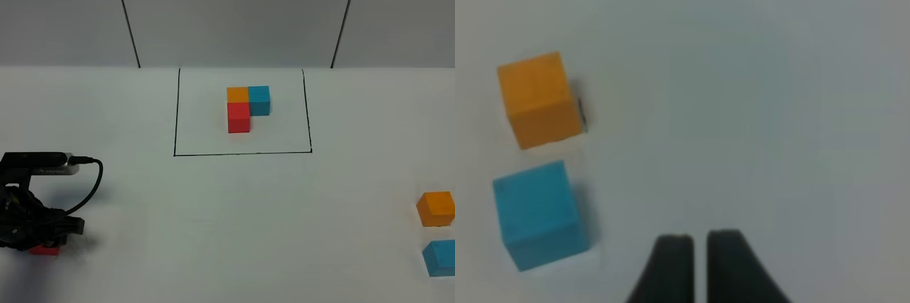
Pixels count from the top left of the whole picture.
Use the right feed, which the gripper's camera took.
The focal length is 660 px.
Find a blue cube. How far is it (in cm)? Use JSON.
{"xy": [539, 212], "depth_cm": 35.6}
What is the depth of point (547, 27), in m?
0.495
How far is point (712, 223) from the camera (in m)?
0.389
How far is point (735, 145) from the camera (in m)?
0.422
